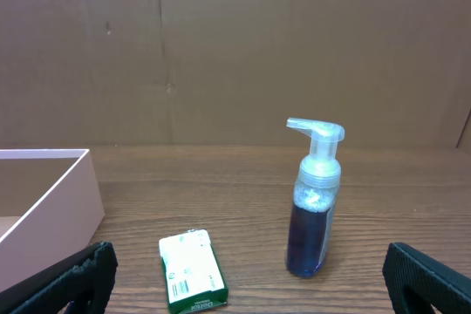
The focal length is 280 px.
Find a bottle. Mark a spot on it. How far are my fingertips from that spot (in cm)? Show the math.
Where the fingertips would meet: at (245, 259), depth ≈ 9.5 cm
Bottle: at (317, 183), depth ≈ 28.1 cm
Forward = object depth - fingertip depth = 28.1 - 9.5 = 18.6 cm
Right of the fingertips ≈ 7.1 cm
Down from the fingertips ≈ -0.7 cm
Distance = √(forward² + right² + down²) = √(18.6² + 7.1² + (-0.7)²) = 19.9 cm
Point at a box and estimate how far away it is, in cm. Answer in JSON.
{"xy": [36, 208], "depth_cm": 25.1}
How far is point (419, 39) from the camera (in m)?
0.55
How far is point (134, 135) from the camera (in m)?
0.61
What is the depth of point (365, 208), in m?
0.44
